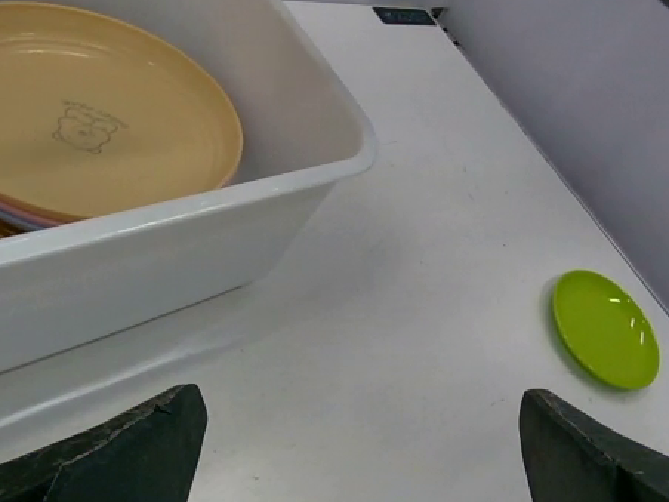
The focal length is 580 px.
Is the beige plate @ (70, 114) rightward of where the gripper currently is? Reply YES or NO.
NO
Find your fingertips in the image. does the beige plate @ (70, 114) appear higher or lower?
Higher
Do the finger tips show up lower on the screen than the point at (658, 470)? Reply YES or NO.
NO
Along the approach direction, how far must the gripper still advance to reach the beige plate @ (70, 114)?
Approximately 10.9 inches
